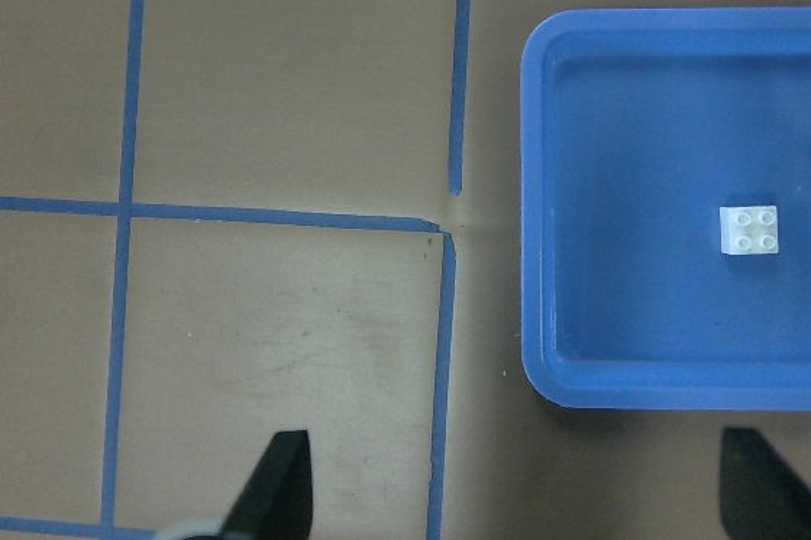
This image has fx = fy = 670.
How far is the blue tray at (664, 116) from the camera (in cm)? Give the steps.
True size ≈ 26.3 cm
Edge pixels: (724, 9), (724, 407)
Apparent size = 407 - 9 = 398 px
Distance = focal length · true size / apparent size = 670 · 26.3 / 398 = 44.3 cm
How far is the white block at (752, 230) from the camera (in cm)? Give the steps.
True size ≈ 3.6 cm
Edge pixels: (721, 230), (776, 230)
Apparent size = 776 - 721 = 55 px
Distance = focal length · true size / apparent size = 670 · 3.6 / 55 = 43.9 cm
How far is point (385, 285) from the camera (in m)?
0.485
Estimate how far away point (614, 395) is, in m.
0.447
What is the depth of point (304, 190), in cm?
48.9
